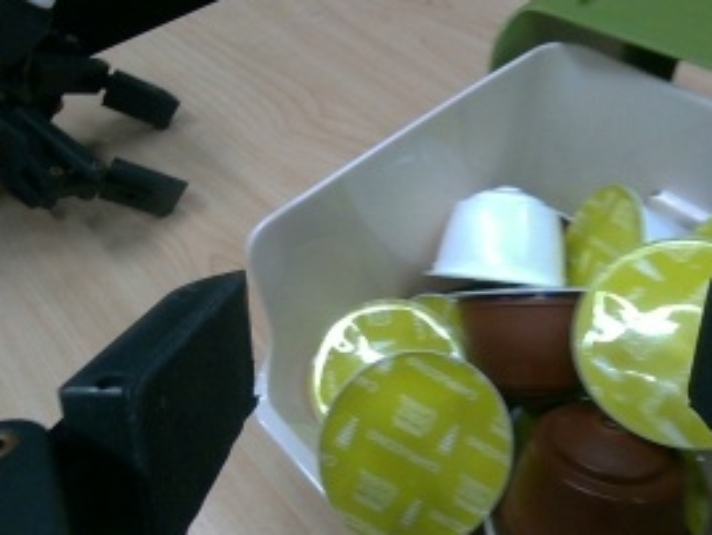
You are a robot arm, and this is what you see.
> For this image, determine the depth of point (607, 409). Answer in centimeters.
About 13.6 cm
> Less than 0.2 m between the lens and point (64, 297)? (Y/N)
N
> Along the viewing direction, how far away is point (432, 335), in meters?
About 0.194 m
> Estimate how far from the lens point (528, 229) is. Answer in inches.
About 7.3 in
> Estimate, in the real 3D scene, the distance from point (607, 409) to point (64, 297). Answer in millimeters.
About 270 mm
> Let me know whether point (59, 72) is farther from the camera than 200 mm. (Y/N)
Y
